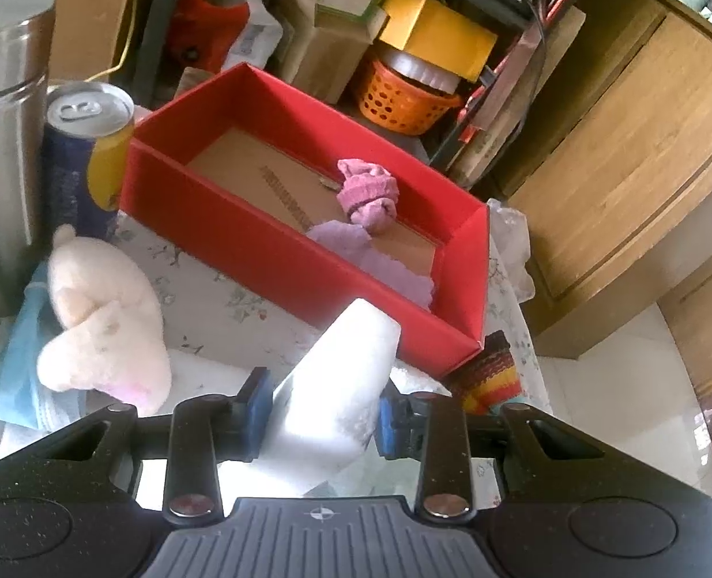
Compute the depth of the spot at pixel (442, 326) in camera coordinates.
27.5 cm

Locate a red box with one point.
(265, 248)

